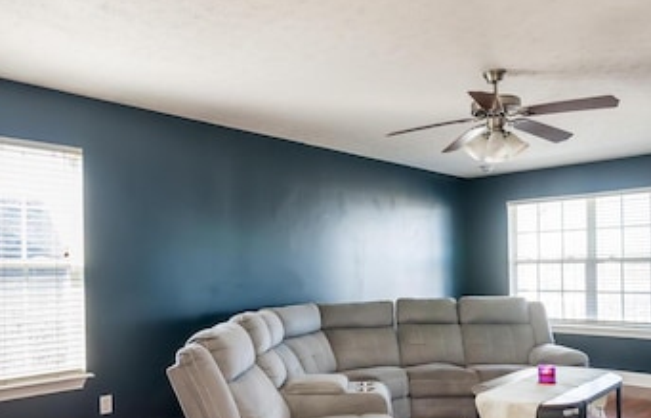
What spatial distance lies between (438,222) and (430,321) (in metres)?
2.14

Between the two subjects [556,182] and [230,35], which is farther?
[556,182]

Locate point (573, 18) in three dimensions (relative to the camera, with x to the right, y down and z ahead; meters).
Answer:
(1.17, -0.89, 2.72)

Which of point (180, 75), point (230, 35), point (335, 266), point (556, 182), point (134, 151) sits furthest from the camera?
point (556, 182)

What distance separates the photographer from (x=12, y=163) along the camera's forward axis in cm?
358

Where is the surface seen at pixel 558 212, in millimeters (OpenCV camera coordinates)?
(2782, 67, 6673)

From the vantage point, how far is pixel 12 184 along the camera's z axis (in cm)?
357

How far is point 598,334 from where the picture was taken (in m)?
6.14

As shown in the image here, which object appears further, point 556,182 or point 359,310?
point 556,182

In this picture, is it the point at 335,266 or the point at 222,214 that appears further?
the point at 335,266

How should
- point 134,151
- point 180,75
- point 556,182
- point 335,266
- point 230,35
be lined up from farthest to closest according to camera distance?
1. point 556,182
2. point 335,266
3. point 134,151
4. point 180,75
5. point 230,35

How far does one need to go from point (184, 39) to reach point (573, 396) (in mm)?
2904

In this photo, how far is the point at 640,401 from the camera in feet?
16.6

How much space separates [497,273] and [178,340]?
4331mm

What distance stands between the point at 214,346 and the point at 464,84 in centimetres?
226

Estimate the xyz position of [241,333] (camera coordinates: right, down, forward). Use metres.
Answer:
(-0.48, 0.72, 3.18)

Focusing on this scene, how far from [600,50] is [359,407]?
2.40 metres

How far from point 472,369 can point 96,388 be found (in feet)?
9.48

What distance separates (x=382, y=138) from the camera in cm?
521

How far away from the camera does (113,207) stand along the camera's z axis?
157 inches

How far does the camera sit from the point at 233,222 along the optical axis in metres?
4.74

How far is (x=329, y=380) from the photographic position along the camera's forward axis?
11.5ft

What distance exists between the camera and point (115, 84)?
3721 millimetres
